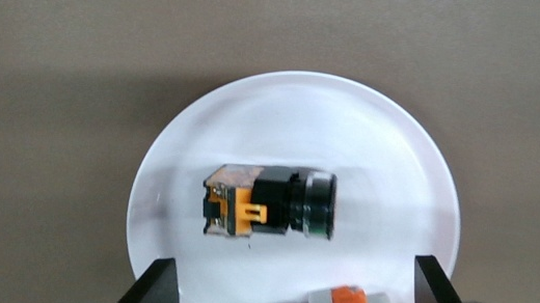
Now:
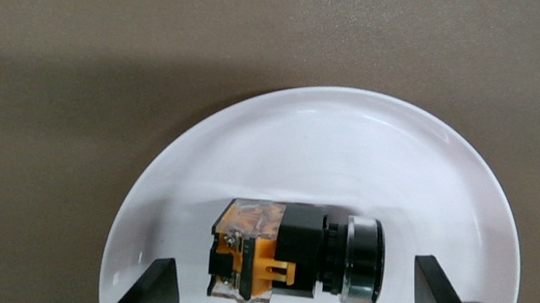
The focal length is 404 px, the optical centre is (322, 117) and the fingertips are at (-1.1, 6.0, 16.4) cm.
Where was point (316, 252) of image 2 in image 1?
[282, 198]
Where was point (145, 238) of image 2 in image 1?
[159, 198]
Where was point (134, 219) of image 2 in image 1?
[149, 183]
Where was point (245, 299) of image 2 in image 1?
[231, 235]
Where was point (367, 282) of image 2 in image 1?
[321, 220]
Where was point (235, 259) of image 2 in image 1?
[222, 205]
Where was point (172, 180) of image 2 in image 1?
[175, 152]
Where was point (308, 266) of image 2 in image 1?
[276, 208]
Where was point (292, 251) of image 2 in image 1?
[264, 197]
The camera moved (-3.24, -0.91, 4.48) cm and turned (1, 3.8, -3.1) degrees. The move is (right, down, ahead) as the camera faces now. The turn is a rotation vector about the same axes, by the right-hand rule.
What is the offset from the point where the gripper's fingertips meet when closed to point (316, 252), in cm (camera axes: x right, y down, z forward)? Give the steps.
Match in image 1: (282, 198)
Lens distortion: small
Without the rotation = (282, 198) rotated by (-1, -3.8, 3.1) degrees = (250, 203)
Shift in x = 250 - 316 = -66 px
Pixels from centre = 250 - 322 = -72 px
Depth = (focal length * move right - pixels from centre * move ahead) / shift = (404 * (-3.24) - (-72) * 4.48) / (-66) = (-1308.96 - (-322.56)) / (-66) = -986.4 / (-66) = 14.9 cm
Right of the camera = (x - centre x) * depth / focal length = (316 - 322) * 14.9 / 404 = -0.2 cm
Down from the camera = (y - centre y) * depth / focal length = (252 - 117) * 14.9 / 404 = 5.0 cm
From the fingertips = (right, down, depth) - fingertips = (-0.2, 5.0, 14.9) - (-1.1, 6.0, 16.4) = (0.9, -1.0, -1.5) cm
Would the fingertips close on that exact spot? maybe
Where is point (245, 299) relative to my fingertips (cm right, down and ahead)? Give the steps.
Match in image 1: (231, 235)
Lens distortion: small
Without the rotation = (231, 235) rotated by (-1, -3.8, 3.1) degrees = (195, 239)
Shift in y = 239 - 299 = -60 px
Pixels from centre = 239 - 117 = 122 px
Depth = (focal length * move down - pixels from centre * move ahead) / shift = (404 * (-0.91) - 122 * 4.48) / (-60) = (-367.64 - 546.56) / (-60) = -914.2 / (-60) = 15.2 cm
Right of the camera = (x - centre x) * depth / focal length = (245 - 322) * 15.2 / 404 = -2.9 cm
Down from the camera = (y - centre y) * depth / focal length = (299 - 117) * 15.2 / 404 = 6.8 cm
From the fingertips = (right, down, depth) - fingertips = (-2.9, 6.8, 15.2) - (-1.1, 6.0, 16.4) = (-1.8, 0.8, -1.2) cm
Would the fingertips close on that exact spot? yes
